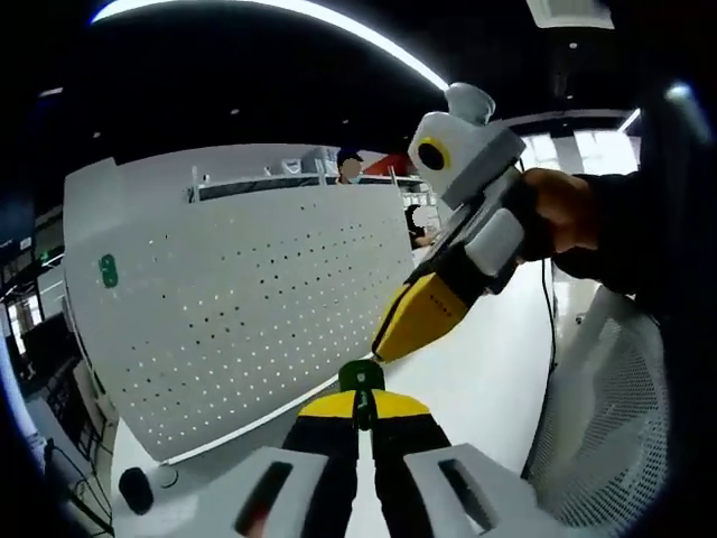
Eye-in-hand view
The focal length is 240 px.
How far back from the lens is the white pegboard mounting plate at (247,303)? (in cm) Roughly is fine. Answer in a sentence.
Along the camera's viewing axis, the white pegboard mounting plate at (247,303) is 33 centimeters out.
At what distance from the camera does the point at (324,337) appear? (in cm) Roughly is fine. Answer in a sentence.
The camera is separated from the point at (324,337) by 43 centimeters.
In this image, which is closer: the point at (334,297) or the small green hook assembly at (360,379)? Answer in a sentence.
Between the point at (334,297) and the small green hook assembly at (360,379), the one more in the foreground is the small green hook assembly at (360,379).
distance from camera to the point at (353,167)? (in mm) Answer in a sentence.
Relative to the camera, the point at (353,167) sits at a depth of 1923 millimeters.
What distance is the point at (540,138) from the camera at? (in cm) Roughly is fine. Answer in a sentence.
From the lens, the point at (540,138) is about 356 centimeters away.
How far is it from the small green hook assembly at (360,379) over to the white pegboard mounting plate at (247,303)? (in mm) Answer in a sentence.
Going straight from the small green hook assembly at (360,379) to the white pegboard mounting plate at (247,303) covers 272 millimeters.
